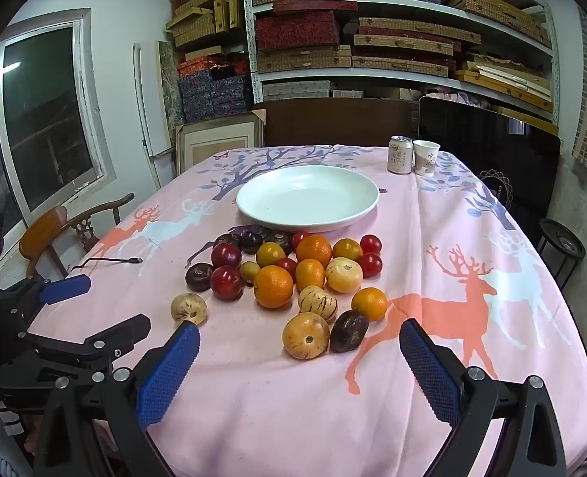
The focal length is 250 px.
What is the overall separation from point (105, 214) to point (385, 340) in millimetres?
1470

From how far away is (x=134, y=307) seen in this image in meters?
0.28

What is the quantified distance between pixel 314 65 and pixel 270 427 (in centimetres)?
144.9

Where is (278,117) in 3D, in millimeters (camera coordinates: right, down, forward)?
(-88, -698, 1307)

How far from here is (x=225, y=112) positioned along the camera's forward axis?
1455mm

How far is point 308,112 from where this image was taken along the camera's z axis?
125.6 cm

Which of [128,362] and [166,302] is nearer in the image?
[128,362]

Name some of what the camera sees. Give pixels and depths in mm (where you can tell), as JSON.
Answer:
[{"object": "paper cup", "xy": [425, 157], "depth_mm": 534}, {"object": "black cable", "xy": [134, 260]}, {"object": "drink can", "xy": [400, 155], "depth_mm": 548}, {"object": "empty white plate", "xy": [308, 199], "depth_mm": 475}, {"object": "yellow melon", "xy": [306, 336], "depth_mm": 207}, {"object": "dark plum", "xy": [349, 331], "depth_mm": 202}]

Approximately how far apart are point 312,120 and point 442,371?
1398mm

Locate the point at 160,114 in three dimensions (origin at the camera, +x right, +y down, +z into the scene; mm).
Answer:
(-892, -843, 1345)

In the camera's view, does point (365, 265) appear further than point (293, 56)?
No

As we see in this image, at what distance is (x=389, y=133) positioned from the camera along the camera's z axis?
118.6 cm

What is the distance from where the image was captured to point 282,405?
174mm

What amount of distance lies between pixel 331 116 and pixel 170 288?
1.24 metres

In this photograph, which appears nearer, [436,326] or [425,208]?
[436,326]

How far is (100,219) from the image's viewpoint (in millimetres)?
1063

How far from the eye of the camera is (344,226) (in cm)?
39.4

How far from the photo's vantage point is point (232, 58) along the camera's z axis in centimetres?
148.7
